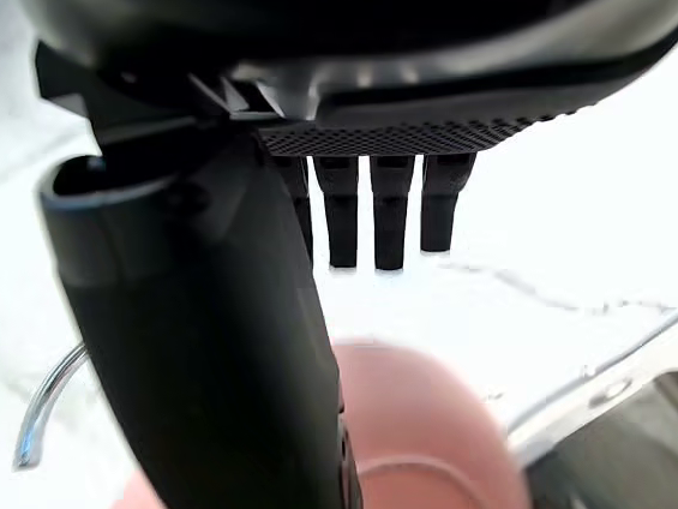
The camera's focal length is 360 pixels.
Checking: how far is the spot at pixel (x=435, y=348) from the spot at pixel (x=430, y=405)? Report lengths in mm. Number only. 92
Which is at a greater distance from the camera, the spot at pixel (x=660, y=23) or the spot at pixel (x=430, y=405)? spot at pixel (x=430, y=405)
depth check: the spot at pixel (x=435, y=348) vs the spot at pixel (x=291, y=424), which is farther spot at pixel (x=435, y=348)
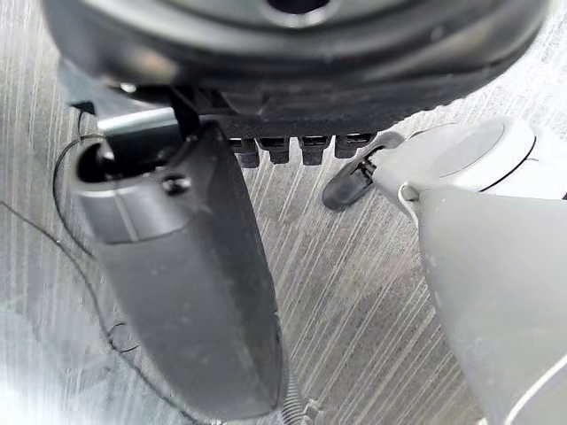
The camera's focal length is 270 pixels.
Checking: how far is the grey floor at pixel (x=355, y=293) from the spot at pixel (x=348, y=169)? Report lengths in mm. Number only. 295
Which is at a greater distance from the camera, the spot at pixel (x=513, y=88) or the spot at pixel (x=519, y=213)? spot at pixel (x=513, y=88)
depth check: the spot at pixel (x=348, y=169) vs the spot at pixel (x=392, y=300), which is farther spot at pixel (x=392, y=300)
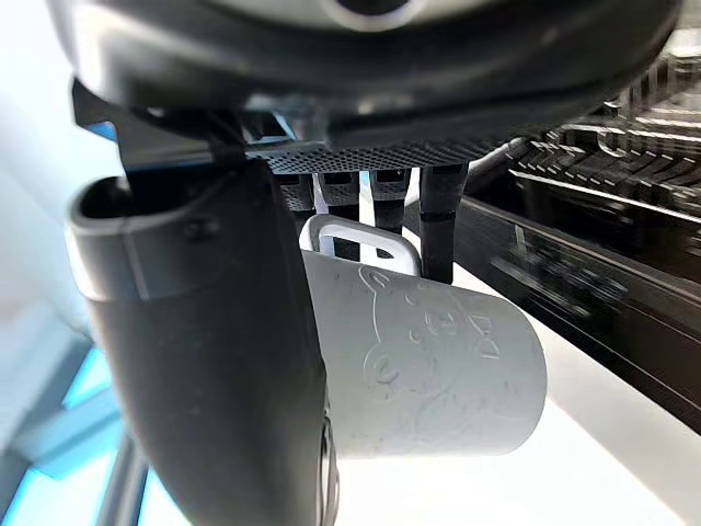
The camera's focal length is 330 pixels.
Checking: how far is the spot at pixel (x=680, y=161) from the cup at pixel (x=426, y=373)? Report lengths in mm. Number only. 470
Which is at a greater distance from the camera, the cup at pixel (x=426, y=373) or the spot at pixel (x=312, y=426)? cup at pixel (x=426, y=373)
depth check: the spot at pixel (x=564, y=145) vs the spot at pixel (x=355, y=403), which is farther spot at pixel (x=564, y=145)
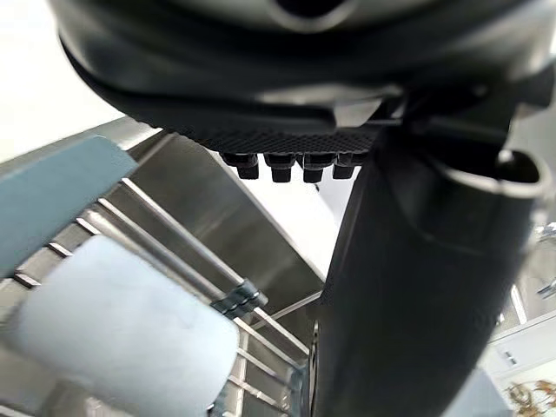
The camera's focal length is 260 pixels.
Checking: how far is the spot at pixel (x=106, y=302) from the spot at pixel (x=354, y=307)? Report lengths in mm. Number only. 152
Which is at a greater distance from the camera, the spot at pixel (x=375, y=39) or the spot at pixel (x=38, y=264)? spot at pixel (x=38, y=264)
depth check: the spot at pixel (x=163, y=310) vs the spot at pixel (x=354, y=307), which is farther spot at pixel (x=163, y=310)
